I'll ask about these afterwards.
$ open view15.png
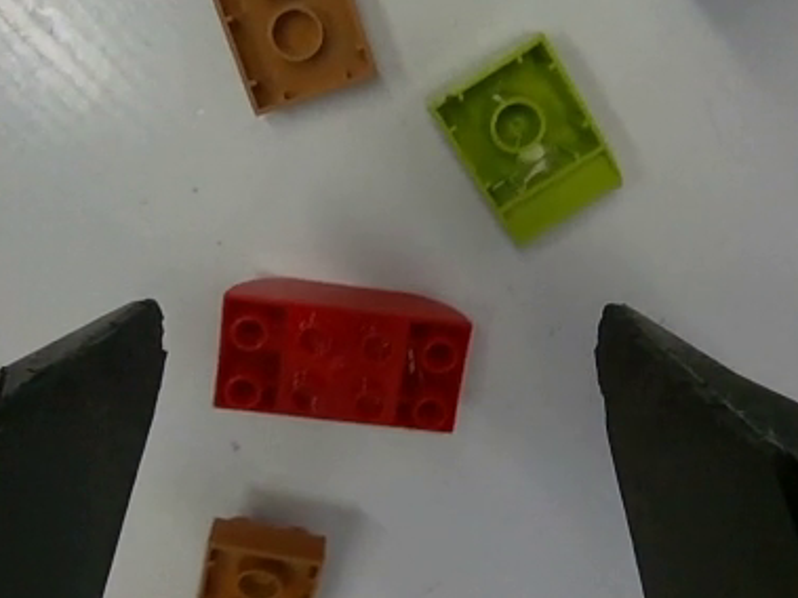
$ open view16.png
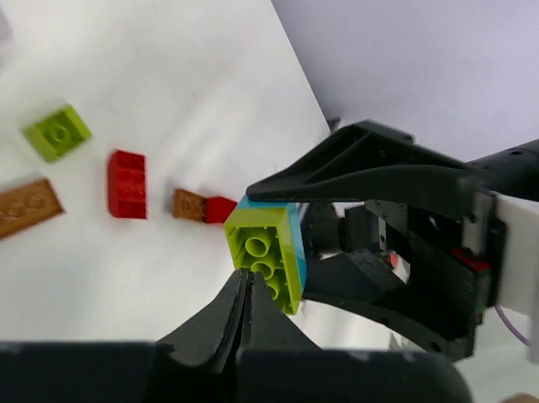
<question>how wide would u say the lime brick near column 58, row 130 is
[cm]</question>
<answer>4.4</answer>
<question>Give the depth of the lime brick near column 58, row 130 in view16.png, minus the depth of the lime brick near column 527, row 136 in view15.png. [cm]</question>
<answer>10.1</answer>
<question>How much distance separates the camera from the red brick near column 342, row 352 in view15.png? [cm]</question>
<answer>21.2</answer>
